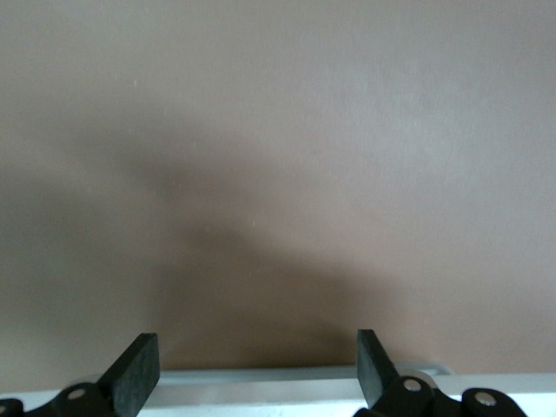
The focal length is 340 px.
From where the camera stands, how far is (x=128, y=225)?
284 millimetres

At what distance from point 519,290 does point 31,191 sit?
1.377 ft

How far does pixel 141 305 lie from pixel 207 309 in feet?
0.198

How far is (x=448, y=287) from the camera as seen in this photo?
0.933 ft

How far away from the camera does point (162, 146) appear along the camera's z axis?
26.6cm

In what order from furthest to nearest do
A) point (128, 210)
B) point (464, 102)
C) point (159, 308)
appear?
point (159, 308) > point (128, 210) > point (464, 102)

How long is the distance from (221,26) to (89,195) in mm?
171

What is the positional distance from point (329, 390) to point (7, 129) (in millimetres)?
312

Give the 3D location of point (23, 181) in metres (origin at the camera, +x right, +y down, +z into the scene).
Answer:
(-0.215, -0.026, 0.279)

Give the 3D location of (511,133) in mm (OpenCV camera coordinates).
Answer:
(174, -60, 252)

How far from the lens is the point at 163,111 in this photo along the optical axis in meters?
0.260

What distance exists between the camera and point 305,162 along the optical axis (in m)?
0.265

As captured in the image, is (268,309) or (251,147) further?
(268,309)

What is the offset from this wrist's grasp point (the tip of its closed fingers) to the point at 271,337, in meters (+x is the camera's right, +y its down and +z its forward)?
(0.002, 0.051, 0.140)

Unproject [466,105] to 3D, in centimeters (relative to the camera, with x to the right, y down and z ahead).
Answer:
(13.9, -8.0, 24.9)

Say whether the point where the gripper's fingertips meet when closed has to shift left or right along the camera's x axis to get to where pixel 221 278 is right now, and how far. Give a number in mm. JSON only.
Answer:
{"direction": "left", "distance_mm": 41}

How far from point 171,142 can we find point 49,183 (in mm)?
112

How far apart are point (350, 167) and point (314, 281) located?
0.333 feet

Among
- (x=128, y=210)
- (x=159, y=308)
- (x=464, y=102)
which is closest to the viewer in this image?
(x=464, y=102)

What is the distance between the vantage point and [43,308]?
30.8 centimetres

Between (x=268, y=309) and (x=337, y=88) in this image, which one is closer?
(x=337, y=88)

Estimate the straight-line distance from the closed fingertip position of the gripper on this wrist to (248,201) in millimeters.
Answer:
132

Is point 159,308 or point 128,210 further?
point 159,308

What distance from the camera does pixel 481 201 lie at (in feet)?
0.871

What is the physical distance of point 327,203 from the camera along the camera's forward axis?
10.69 inches

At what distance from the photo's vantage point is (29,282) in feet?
0.990

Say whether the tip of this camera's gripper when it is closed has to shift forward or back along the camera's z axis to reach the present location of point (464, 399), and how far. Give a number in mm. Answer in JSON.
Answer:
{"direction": "back", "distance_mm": 65}
